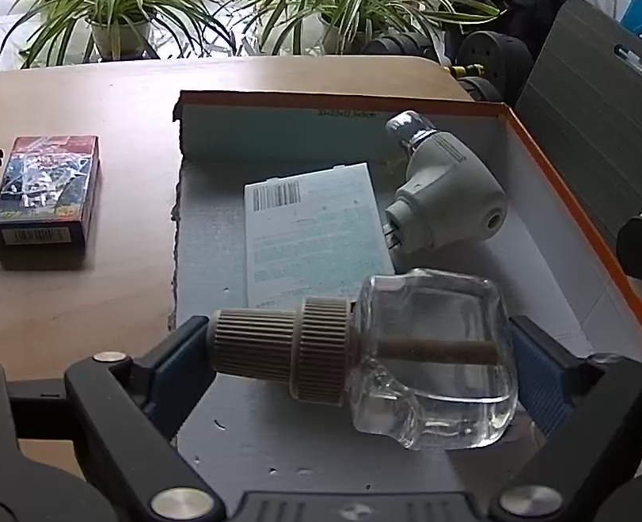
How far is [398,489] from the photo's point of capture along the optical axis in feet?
0.771

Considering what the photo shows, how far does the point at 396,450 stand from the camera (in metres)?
0.247

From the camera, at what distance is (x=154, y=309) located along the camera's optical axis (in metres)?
0.293

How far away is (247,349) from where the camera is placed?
0.442 feet

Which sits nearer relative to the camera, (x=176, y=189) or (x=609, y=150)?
(x=176, y=189)

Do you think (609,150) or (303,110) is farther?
(609,150)

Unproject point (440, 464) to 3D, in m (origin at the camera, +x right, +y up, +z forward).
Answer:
(0.050, -0.090, 0.244)

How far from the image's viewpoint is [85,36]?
43.76 inches

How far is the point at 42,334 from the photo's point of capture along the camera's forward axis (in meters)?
0.271

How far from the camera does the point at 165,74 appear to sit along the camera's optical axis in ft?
1.517

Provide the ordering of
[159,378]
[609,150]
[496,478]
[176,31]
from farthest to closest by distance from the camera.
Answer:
[176,31]
[609,150]
[496,478]
[159,378]

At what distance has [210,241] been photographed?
1.077 ft

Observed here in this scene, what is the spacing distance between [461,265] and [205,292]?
0.480ft

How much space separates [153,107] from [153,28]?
868 mm

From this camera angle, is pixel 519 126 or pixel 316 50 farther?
pixel 316 50

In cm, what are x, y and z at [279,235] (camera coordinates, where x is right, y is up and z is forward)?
(-2.0, 1.2, 28.9)

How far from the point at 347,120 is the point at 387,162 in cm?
4.0

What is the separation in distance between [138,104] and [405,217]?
234mm

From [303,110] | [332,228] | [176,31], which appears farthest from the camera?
[176,31]

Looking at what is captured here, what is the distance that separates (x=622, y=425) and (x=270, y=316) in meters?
0.085

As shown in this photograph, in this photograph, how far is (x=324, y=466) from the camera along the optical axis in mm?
239

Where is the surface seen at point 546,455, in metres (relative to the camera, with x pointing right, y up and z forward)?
(0.029, -0.026, 0.070)

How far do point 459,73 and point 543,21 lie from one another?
28.3cm
